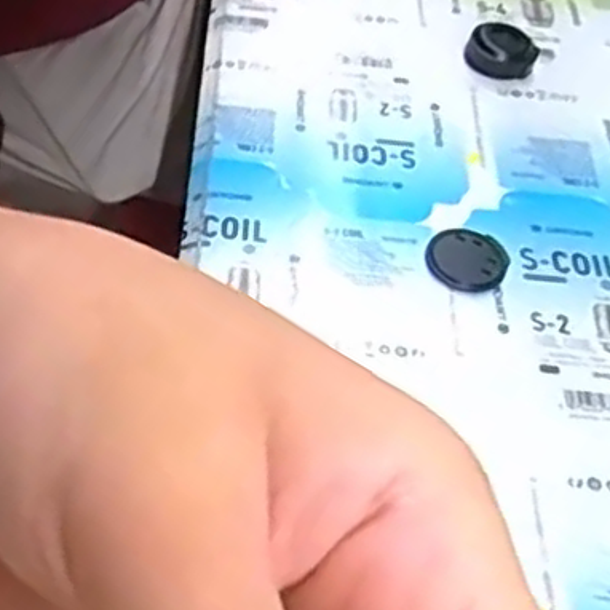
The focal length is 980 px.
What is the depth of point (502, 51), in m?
0.436
